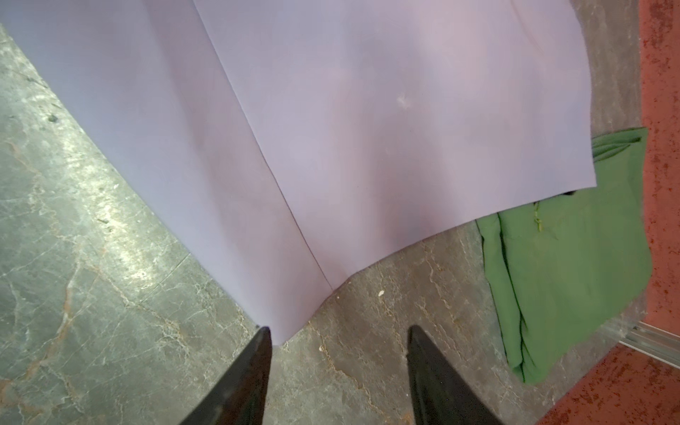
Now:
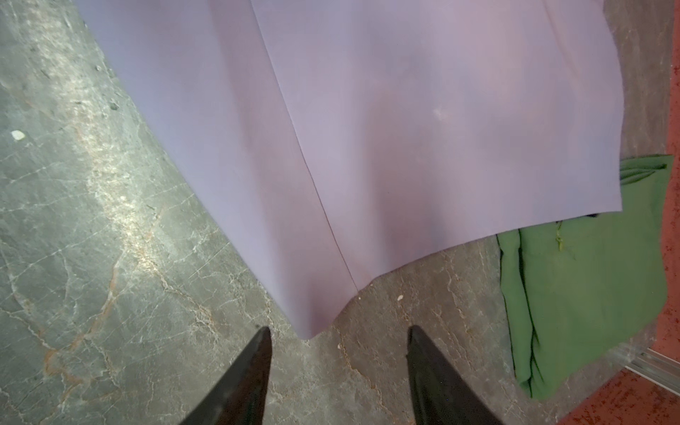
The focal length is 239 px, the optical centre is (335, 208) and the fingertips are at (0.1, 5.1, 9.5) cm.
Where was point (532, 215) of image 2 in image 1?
[509, 198]
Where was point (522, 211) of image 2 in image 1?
[498, 194]
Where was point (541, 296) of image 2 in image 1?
[525, 280]
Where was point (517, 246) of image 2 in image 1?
[498, 231]
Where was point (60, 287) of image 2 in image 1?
[9, 314]
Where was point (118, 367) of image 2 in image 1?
[81, 391]
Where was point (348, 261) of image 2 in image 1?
[320, 261]
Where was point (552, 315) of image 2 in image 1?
[538, 297]
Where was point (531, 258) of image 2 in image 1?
[511, 241]
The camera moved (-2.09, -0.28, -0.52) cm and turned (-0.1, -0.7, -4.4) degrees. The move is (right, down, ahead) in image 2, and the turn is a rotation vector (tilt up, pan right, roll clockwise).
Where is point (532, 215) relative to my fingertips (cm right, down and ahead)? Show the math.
Match in image 1: (509, 198)
Lens distortion: small
Corrected for the turn = (509, 198) rotated by (0.1, 0.7, 4.4) degrees = (514, 211)
Disparity in x = 514 − 532 = -18 px
Pixels from centre = 514 − 335 = 179 px
Depth = (focal length × move right − pixels from centre × move ahead) / disparity = (239 × (-2.09) − 179 × (-0.52)) / (-18) = (-499.51 − (-93.08)) / (-18) = -406.43 / (-18) = 22.6 cm
Right of the camera = (x − centre x) × depth / focal length = (532 − 335) × 22.6 / 239 = 18.6 cm
Down from the camera = (y − centre y) × depth / focal length = (215 − 208) × 22.6 / 239 = 0.7 cm
From the fingertips = (right, down, depth) − fingertips = (18.6, 0.7, 22.6) − (0.1, 5.1, 9.5) = (18.5, -4.4, 13.1) cm
Between the fingers? no
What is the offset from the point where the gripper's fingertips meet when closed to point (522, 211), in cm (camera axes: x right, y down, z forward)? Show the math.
Match in image 1: (498, 194)
Lens distortion: small
Corrected for the turn = (498, 194) rotated by (0.1, 0.7, 4.4) degrees = (503, 206)
Disparity in x = 503 − 522 = -19 px
Pixels from centre = 503 − 335 = 168 px
Depth = (focal length × move right − pixels from centre × move ahead) / disparity = (239 × (-2.09) − 168 × (-0.52)) / (-19) = (-499.51 − (-87.36)) / (-19) = -412.15 / (-19) = 21.7 cm
Right of the camera = (x − centre x) × depth / focal length = (522 − 335) × 21.7 / 239 = 17.0 cm
Down from the camera = (y − centre y) × depth / focal length = (211 − 208) × 21.7 / 239 = 0.3 cm
From the fingertips = (right, down, depth) − fingertips = (17.0, 0.3, 21.7) − (0.1, 5.1, 9.5) = (16.9, -4.8, 12.2) cm
Between the fingers? no
